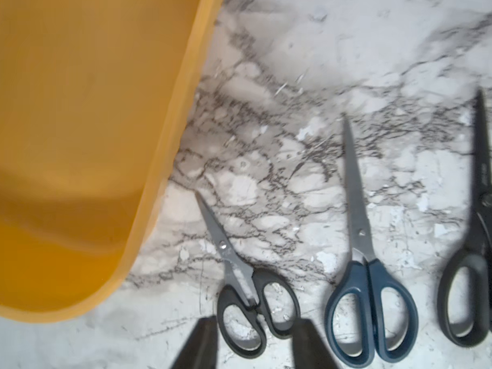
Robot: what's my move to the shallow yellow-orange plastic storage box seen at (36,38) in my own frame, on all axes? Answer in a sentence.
The hand-frame displacement from the fingertips to the shallow yellow-orange plastic storage box seen at (36,38) is 150 mm to the left, 83 mm up and 145 mm forward.
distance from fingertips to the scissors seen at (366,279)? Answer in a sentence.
The straight-line distance between the gripper tips and the scissors seen at (366,279) is 128 mm.
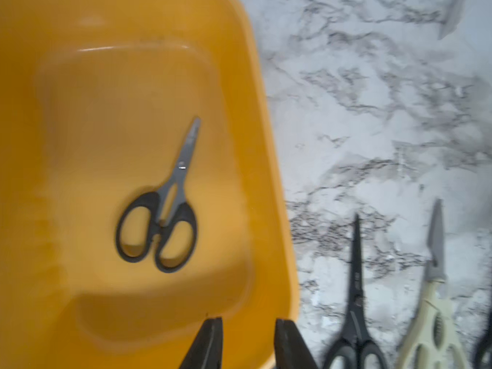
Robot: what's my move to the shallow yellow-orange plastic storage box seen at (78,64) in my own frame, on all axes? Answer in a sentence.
The hand-frame displacement from the fingertips to the shallow yellow-orange plastic storage box seen at (78,64) is 128 mm to the left, 85 mm up and 143 mm forward.
